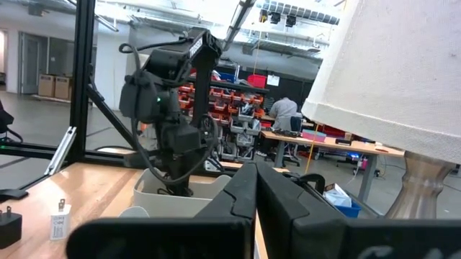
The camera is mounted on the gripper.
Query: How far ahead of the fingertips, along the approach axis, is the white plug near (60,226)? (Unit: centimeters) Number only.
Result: 19.9
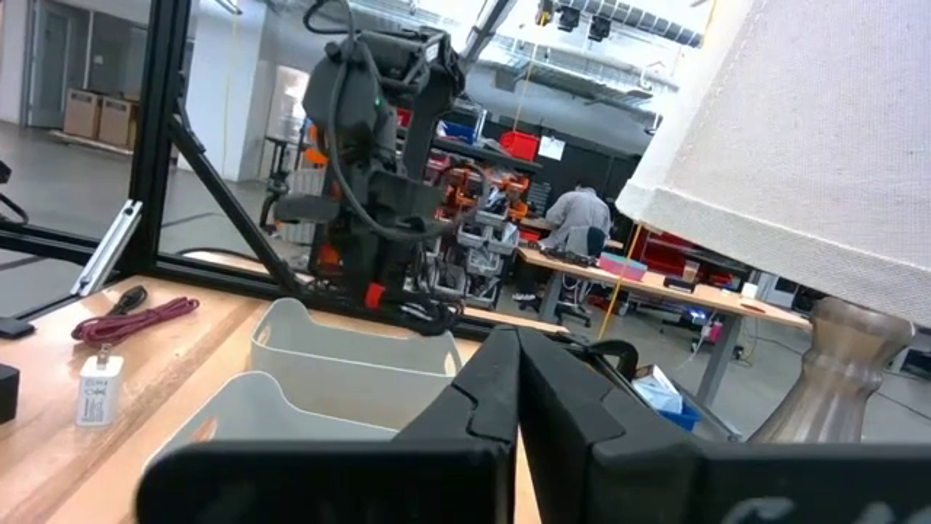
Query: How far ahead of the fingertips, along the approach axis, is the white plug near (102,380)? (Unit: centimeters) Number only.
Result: 21.4
